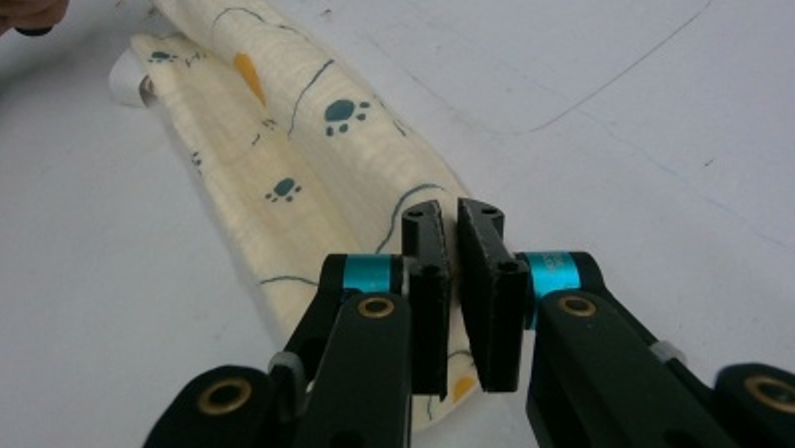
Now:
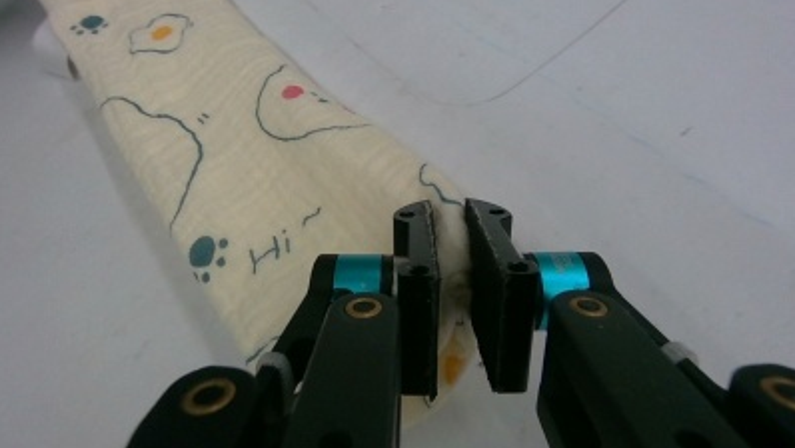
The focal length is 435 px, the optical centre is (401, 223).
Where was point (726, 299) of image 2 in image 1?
[744, 307]
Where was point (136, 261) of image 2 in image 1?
[215, 256]
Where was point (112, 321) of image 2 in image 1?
[194, 307]
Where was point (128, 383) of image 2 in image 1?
[209, 360]
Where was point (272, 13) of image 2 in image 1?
[337, 47]
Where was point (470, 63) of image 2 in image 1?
[516, 97]
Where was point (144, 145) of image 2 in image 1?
[224, 156]
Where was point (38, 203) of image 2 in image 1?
[126, 203]
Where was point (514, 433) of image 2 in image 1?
hidden
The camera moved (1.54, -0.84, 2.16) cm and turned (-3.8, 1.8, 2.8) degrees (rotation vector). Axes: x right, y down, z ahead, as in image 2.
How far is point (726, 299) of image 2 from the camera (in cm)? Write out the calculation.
Same point in image 1: (744, 307)
Lens distortion: small
With the camera's turn undone = (744, 307) rotated by (3.8, -1.8, -2.8) degrees = (722, 260)
Parallax in y = 260 - 299 = -39 px
Pixels from centre = 260 - 223 = 37 px
Depth = (focal length * move down - pixels from centre * move ahead) / parallax = (435 * (-0.84) - 37 * 2.16) / (-39) = (-365.4 - 79.92) / (-39) = -445.32 / (-39) = 11.4 cm
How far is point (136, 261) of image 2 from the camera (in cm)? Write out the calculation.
Same point in image 1: (215, 256)
Lens distortion: small
With the camera's turn undone = (215, 256) rotated by (3.8, -1.8, -2.8) degrees = (200, 237)
Parallax in x = 200 - 136 = 64 px
Pixels from centre = 200 - 401 = -201 px
Depth = (focal length * move right - pixels from centre * move ahead) / parallax = (435 * 1.54 - (-201) * 2.16) / 64 = (669.9 - (-434.16)) / 64 = 1104.06 / 64 = 17.3 cm
